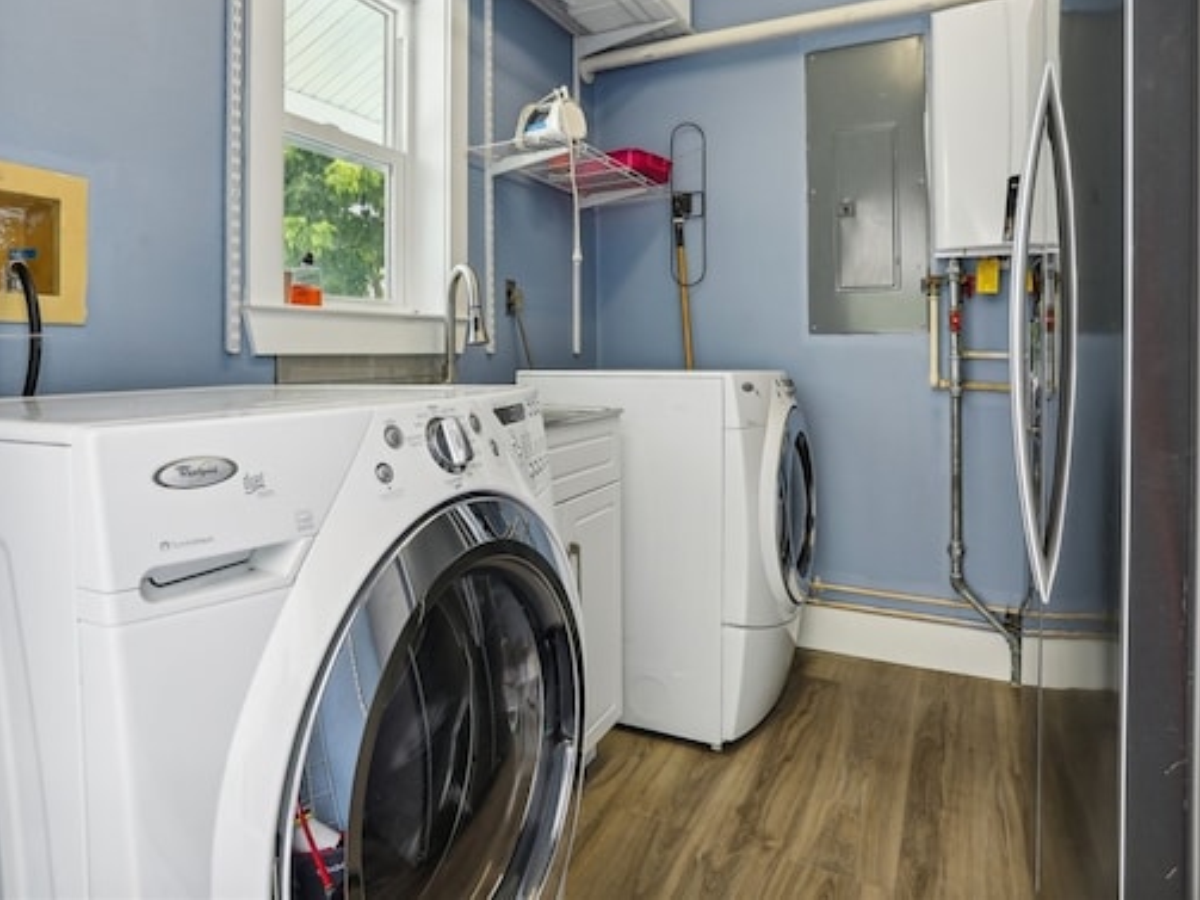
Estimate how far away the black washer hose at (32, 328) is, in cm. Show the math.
Edge pixels: (23, 261), (35, 395)
Real size ≈ 22.0 cm
Apparent size = √((35 - 23)² + (395 - 261)²) = 135 px
Focal length ≈ 780 px
Distance from the camera = focal length × real size / apparent size = 780 × 22.0 / 135 = 127.1 cm
